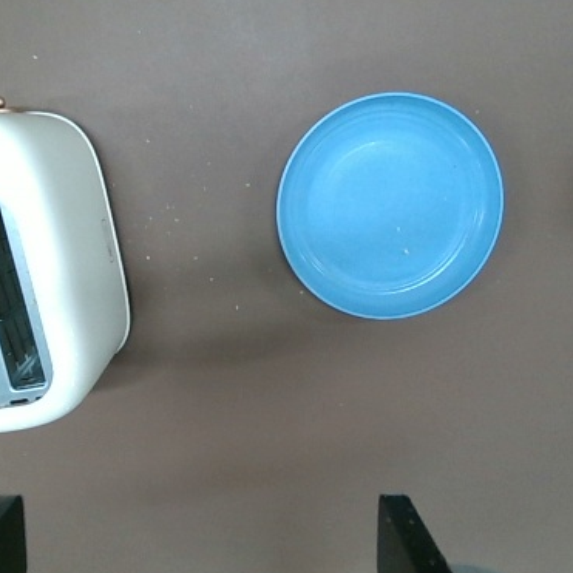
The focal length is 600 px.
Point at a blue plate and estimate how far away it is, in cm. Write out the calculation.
Position in the image: (393, 190)
Edge pixels: (277, 206), (502, 206)
Size in pixels = 502 - 277 = 225 px
True size: about 19.8 cm
Distance from the camera = focal length * true size / size in pixels = 600 * 19.8 / 225 = 52.8 cm
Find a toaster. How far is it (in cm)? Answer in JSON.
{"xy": [0, 298], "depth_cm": 42.9}
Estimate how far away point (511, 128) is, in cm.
52.8
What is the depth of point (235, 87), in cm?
52.2
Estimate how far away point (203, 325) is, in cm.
57.5
